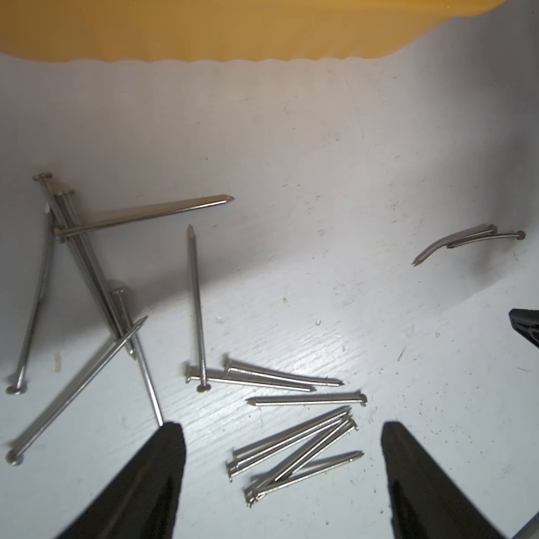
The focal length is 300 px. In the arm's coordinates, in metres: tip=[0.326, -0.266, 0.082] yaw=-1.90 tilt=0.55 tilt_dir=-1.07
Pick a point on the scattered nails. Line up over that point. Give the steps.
Scattered nails: pixel (197, 308)
Spot straight below the gripper: (237, 357)
Gap right in the picture ≈ -0.019 m
Gap up in the picture ≈ 0.026 m
Picture right, in the arm's axes = (cos(yaw), sin(yaw)) = (cos(-1.90), sin(-1.90)) = (-0.323, -0.946)
Picture up, in the arm's axes = (-sin(yaw), cos(yaw)) = (0.946, -0.323)
Move = gap right × picture right + gap up × picture up = -0.019 × (-0.323, -0.946) + 0.026 × (0.946, -0.323) = (0.031, 0.010) m
New position = tip + move = (0.326, -0.266) + (0.031, 0.010) = (0.357, -0.256) m
Length of the move = √(0.031² + 0.010²) = 0.033 m
Lined up before the move (within 0.02 m)? 0.033 ≥ 0.02, so no
